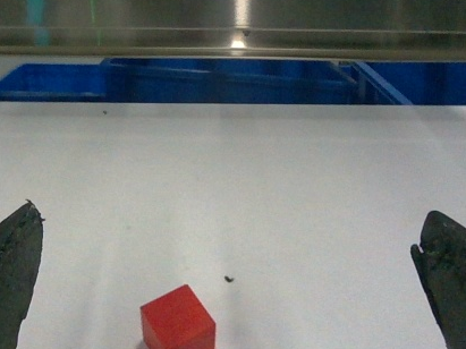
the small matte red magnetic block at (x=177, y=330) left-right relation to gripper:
Left
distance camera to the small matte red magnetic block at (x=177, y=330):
27 centimetres
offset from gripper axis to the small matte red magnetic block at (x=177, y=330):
Left 2 centimetres; down 17 centimetres
